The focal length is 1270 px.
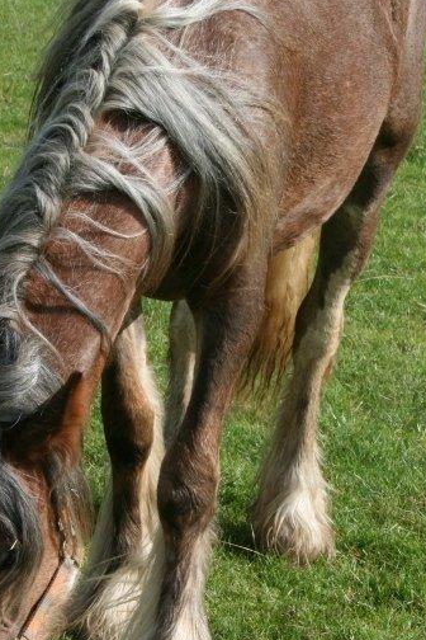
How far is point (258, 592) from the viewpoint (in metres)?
4.21

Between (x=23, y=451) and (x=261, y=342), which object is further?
(x=261, y=342)

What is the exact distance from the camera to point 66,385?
268 centimetres

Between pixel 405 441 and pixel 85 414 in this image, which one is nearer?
pixel 85 414

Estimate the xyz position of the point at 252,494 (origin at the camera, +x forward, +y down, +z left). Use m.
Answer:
(4.88, 0.68, -0.15)

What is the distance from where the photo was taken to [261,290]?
11.5ft

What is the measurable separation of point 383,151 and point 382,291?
7.19ft

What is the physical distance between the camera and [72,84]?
10.3 ft

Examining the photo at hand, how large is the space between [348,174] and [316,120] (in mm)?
342

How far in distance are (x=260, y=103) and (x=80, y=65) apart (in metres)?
0.49

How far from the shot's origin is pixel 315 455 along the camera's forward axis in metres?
4.68

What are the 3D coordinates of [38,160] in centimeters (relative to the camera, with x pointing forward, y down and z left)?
(301, -37, 41)

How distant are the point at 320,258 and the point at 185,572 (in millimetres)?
1699

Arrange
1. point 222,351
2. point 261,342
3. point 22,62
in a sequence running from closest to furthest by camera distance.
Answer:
point 222,351, point 261,342, point 22,62

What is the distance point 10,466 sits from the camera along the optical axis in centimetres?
276

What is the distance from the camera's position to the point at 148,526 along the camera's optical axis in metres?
4.05

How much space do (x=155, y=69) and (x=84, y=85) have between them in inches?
7.0

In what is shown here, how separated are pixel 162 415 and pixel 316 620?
830 millimetres

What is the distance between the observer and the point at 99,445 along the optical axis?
5081 millimetres

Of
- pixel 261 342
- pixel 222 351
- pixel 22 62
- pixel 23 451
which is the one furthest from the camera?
pixel 22 62

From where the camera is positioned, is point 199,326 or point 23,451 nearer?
point 23,451

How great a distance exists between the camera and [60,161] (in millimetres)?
2969

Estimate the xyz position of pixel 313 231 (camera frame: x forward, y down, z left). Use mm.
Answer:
(4402, -303, -348)
